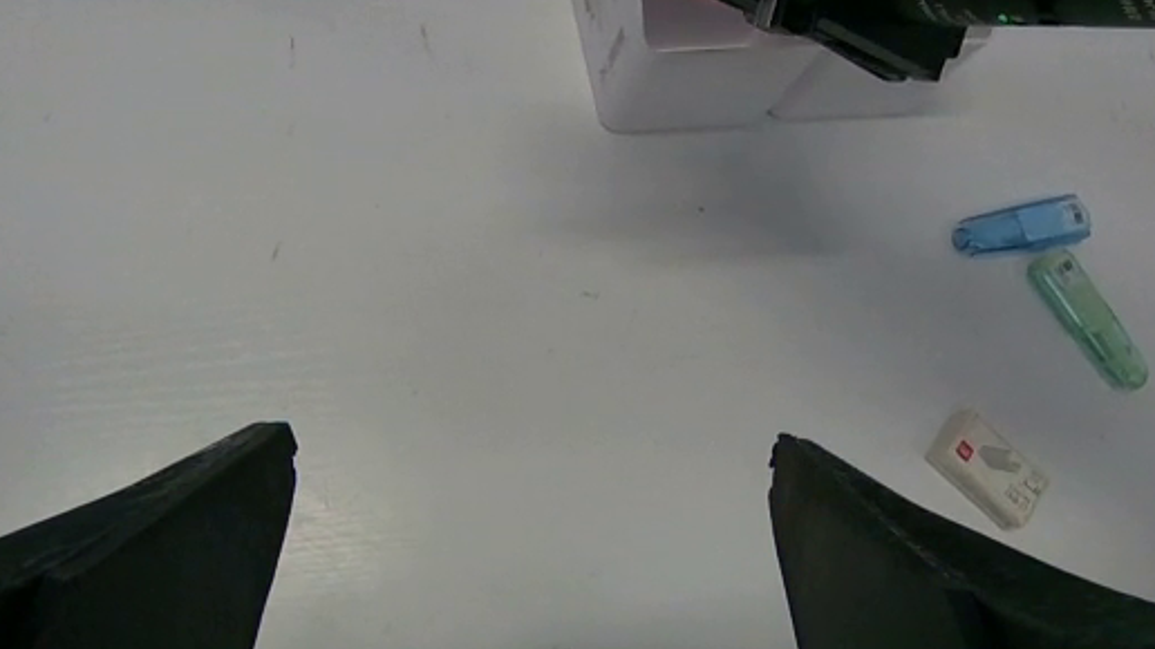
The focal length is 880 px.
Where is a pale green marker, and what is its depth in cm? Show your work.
Position in the image: (1062, 280)
Edges: (1043, 256), (1137, 387)
Size in the image = √((1137 − 1043)² + (387 − 256)²) = 161 px
Actual size ≈ 8.6 cm
Distance from the camera = focal length × actual size ÷ size in the image = 880 × 8.6 ÷ 161 = 47.0 cm
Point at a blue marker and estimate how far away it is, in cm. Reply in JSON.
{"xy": [1057, 220], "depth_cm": 47.6}
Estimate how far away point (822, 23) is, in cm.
25.9
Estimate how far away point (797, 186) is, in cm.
45.8
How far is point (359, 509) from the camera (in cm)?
36.3
